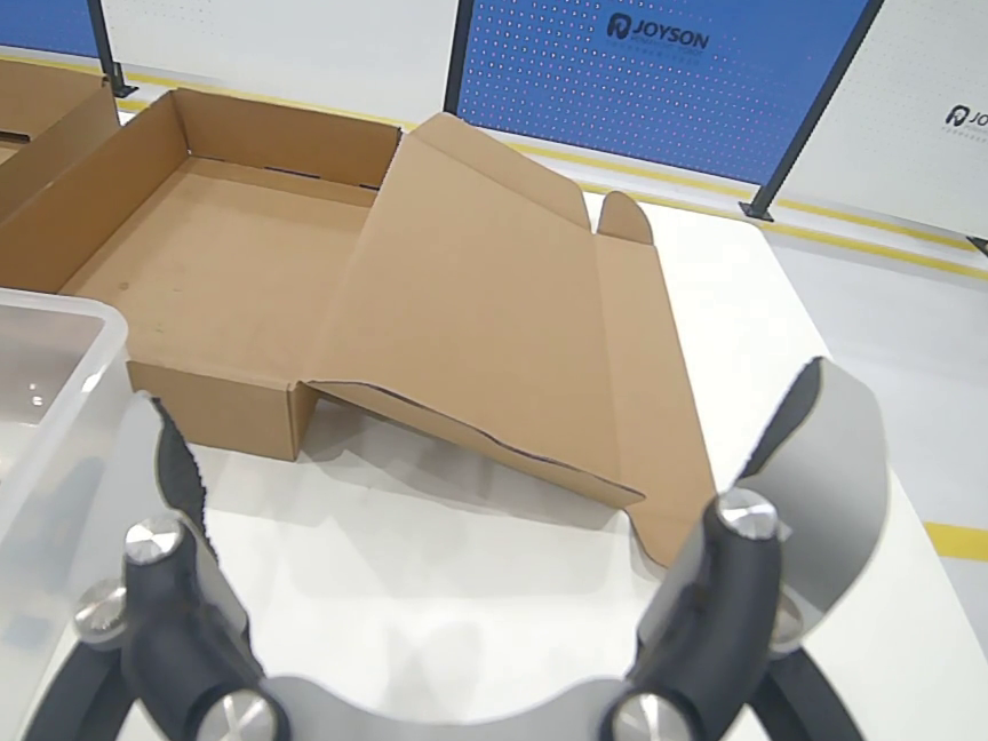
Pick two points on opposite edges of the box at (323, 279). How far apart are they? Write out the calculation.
True span: about 47.9 cm
Endpoints: (26, 202), (685, 373)
Apparent span = sqrt((685 - 26)^2 + (373 - 202)^2) = 681 px
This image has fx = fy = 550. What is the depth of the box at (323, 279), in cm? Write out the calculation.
Distance = focal length * true span / apparent span = 550 * 47.9 / 681 = 38.7 cm
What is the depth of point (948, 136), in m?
2.154
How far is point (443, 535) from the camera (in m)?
0.303
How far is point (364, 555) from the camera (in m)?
0.289
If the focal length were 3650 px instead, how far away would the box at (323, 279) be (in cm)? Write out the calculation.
Distance = focal length * true span / apparent span = 3650 * 47.9 / 681 = 256.7 cm
